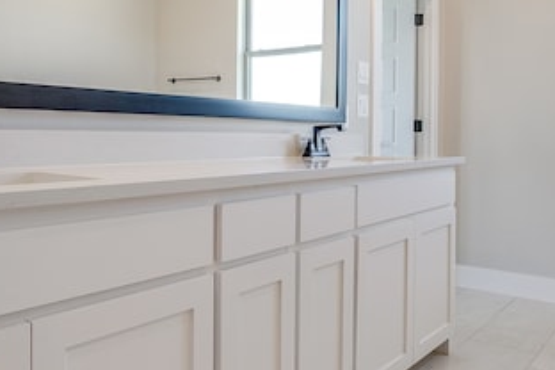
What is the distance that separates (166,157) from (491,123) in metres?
2.41

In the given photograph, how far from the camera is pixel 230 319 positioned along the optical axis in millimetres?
1259

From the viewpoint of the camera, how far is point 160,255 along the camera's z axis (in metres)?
1.09

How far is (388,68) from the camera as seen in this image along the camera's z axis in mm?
3626

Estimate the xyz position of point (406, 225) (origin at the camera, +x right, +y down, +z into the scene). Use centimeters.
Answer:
(46, 14, 198)

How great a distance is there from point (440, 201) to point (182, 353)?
1.41 meters

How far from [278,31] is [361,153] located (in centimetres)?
84

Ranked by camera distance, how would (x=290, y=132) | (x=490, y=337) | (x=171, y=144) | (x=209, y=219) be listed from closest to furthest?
(x=209, y=219) < (x=171, y=144) < (x=290, y=132) < (x=490, y=337)

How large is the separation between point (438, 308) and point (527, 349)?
59cm

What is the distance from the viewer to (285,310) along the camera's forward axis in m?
1.42

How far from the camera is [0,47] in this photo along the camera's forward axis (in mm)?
1310

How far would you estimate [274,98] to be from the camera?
215 cm

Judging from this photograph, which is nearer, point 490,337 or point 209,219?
point 209,219

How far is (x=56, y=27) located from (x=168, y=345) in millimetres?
899

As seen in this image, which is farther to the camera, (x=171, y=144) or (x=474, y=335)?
(x=474, y=335)

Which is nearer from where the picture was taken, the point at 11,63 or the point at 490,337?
the point at 11,63

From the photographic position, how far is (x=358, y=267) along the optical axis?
1709mm

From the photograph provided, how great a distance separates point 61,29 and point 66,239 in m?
0.77

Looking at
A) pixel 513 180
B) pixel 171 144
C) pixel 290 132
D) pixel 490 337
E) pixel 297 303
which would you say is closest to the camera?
pixel 297 303

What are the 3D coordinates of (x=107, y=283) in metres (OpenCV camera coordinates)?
(-0.31, 0.18, 1.00)

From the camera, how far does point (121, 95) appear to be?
5.17 feet

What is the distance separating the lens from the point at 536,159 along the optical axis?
326cm

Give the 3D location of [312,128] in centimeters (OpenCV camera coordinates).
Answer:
(15, -26, 239)
